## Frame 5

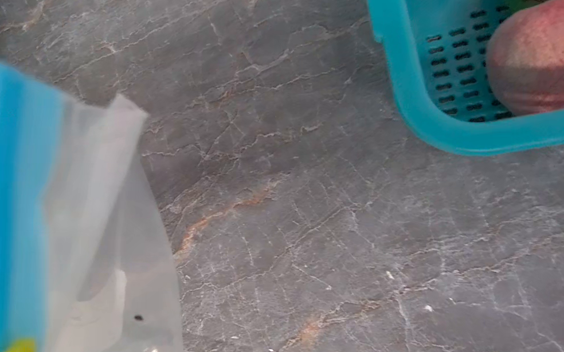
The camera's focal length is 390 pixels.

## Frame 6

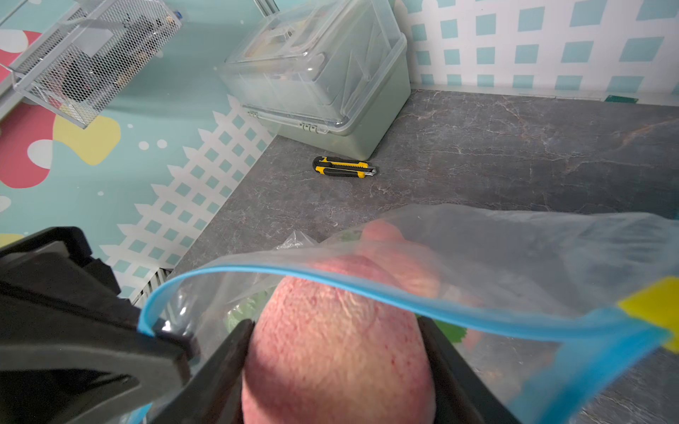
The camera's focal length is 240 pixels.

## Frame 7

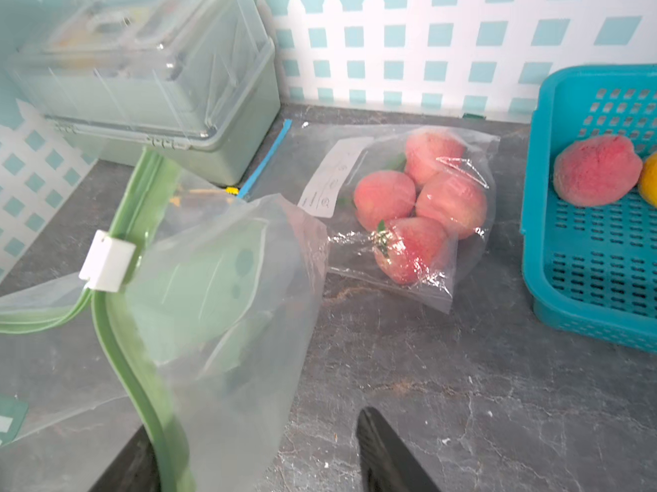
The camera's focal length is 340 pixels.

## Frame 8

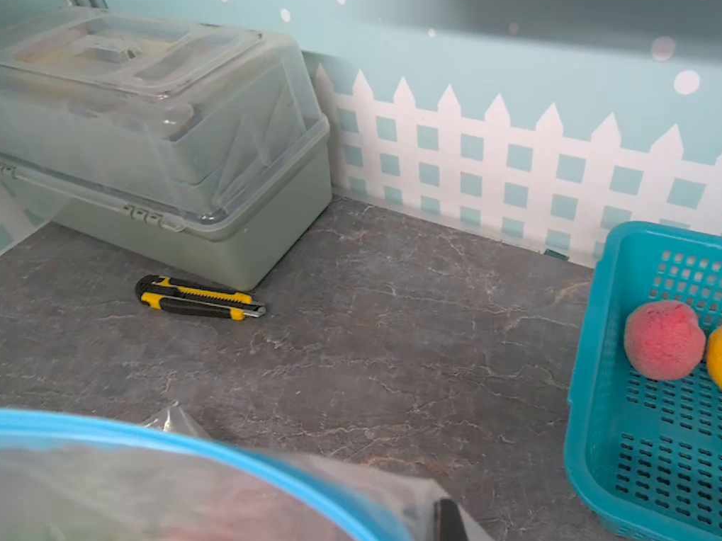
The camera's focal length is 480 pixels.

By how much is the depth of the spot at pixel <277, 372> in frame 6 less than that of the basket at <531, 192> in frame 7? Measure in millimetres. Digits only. 272
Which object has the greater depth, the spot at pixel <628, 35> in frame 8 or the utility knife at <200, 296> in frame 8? utility knife at <200, 296> in frame 8
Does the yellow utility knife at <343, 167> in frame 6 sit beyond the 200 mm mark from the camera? yes
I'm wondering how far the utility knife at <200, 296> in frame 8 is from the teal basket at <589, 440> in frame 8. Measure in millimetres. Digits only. 435
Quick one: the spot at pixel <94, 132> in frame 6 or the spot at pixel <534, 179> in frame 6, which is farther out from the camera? spot at pixel <94, 132> in frame 6
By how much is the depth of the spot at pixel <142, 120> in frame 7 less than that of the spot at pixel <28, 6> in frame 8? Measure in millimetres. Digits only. 272
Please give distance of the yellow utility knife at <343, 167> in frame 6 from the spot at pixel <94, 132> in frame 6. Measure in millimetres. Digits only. 547
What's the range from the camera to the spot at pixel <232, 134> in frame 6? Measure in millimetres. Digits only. 712
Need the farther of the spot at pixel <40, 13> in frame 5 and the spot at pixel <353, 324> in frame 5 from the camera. spot at pixel <40, 13> in frame 5
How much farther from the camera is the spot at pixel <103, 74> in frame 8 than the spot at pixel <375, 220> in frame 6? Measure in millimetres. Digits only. 98
